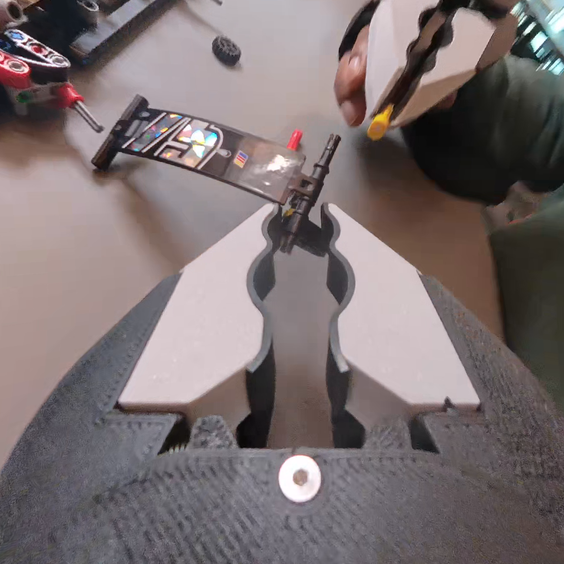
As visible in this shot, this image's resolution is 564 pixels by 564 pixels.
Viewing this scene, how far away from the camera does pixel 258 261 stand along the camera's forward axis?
0.329 ft

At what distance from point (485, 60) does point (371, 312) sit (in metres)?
0.18

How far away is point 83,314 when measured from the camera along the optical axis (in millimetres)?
140

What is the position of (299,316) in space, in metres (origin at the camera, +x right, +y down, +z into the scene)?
(0.011, 0.017, 0.191)

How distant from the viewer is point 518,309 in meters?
0.29

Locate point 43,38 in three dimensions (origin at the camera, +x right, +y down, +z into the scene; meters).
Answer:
(-0.107, -0.110, 0.152)

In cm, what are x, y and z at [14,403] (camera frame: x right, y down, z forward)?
(-8.4, 3.7, 12.2)

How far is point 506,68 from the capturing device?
0.31 meters

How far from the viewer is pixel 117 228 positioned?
15.8cm

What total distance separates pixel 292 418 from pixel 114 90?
7.53 inches

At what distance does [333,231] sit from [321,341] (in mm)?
90

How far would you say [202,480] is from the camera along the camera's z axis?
55 mm

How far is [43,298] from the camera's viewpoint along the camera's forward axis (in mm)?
135

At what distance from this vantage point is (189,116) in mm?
150

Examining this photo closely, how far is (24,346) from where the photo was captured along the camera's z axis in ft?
0.42

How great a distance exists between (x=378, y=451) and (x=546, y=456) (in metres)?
0.03

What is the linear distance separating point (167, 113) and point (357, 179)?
6.28 inches
